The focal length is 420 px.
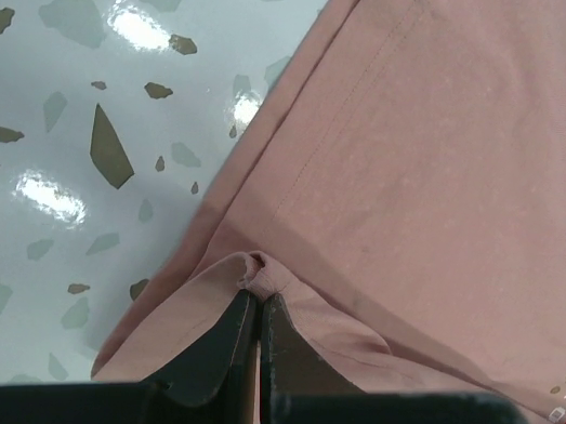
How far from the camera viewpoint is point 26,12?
0.493 feet

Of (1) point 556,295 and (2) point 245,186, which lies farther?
(1) point 556,295

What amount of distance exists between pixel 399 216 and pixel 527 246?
9.0cm

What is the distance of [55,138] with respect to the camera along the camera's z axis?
16.4cm

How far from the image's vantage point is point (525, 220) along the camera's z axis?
0.238 metres

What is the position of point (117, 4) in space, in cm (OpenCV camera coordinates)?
(-6.1, -7.6, 15.7)

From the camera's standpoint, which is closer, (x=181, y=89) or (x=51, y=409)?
(x=51, y=409)

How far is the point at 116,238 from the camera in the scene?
180 mm

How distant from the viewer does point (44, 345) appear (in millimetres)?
185

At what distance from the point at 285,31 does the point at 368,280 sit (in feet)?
0.417

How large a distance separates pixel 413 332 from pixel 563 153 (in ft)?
0.425

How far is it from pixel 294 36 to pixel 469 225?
13.6 cm

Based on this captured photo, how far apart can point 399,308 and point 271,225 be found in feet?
0.301

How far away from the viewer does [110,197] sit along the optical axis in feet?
0.574

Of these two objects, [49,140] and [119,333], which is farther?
[119,333]

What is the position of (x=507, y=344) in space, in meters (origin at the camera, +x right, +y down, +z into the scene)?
(0.143, 0.085, 0.264)

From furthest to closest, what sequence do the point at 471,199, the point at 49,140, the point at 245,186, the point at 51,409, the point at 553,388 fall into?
the point at 553,388, the point at 471,199, the point at 245,186, the point at 49,140, the point at 51,409

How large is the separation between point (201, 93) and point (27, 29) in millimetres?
64

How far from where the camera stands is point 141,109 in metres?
0.169

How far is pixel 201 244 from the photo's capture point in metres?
0.191

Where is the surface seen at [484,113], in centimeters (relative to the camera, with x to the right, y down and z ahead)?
(10.0, -4.9, 21.1)

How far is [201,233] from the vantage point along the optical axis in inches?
7.47

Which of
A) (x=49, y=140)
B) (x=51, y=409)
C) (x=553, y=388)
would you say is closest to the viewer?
(x=51, y=409)
